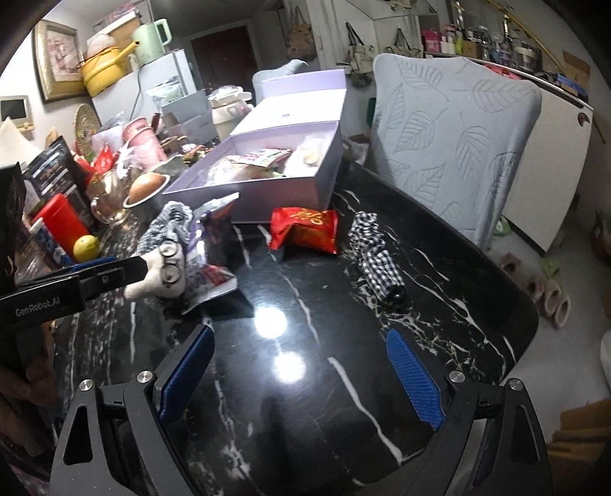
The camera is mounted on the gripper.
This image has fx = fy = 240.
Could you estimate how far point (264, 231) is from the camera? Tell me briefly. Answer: 267 mm.
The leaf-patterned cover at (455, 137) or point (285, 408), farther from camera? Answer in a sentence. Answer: It would be the leaf-patterned cover at (455, 137).
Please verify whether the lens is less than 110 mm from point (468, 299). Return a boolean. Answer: false
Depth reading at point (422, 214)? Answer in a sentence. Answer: I'd say 241 mm.
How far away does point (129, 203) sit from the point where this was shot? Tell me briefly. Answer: Estimated at 324 mm.
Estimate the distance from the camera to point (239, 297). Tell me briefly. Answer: 208 mm.
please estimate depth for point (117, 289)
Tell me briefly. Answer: Roughly 251 mm.
